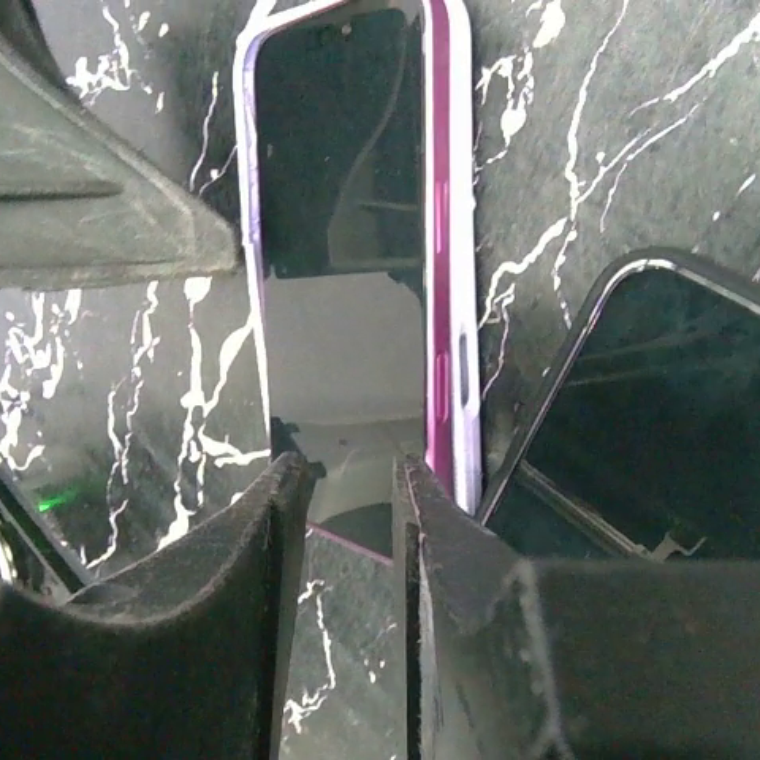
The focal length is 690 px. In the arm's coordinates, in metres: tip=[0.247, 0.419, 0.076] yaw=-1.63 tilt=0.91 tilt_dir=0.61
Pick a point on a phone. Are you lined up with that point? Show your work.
Phone: at (733, 436)
Where the gripper would land if lowered straight down: (459, 423)
Error right in the image ≈ 0.068 m
Error up in the image ≈ 0.008 m
Image right, in the arm's axes = (cos(yaw), sin(yaw)) = (cos(-1.63), sin(-1.63)) = (-0.059, -0.998)
Image up, in the arm's axes = (-sin(yaw), cos(yaw)) = (0.998, -0.059)
Move = error right × image right + error up × image up = 0.068 × (-0.059, -0.998) + 0.008 × (0.998, -0.059) = (0.004, -0.068) m
Goal = tip + move = (0.247, 0.419) + (0.004, -0.068) = (0.251, 0.351) m
Distance to move = √(0.004² + (-0.068)²) = 0.068 m
Lined up (within 0.02 m)? 0.068 ≥ 0.02, so no
